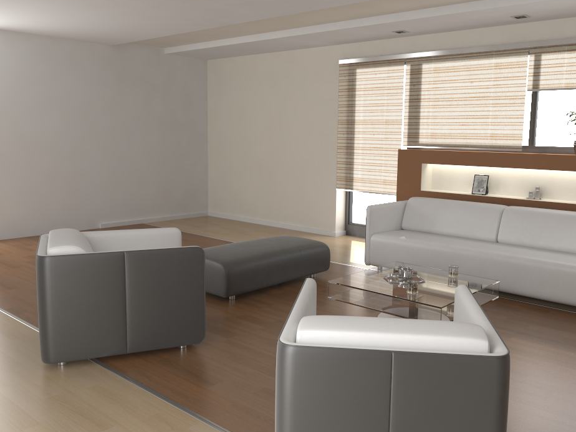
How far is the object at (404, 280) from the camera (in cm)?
406.0
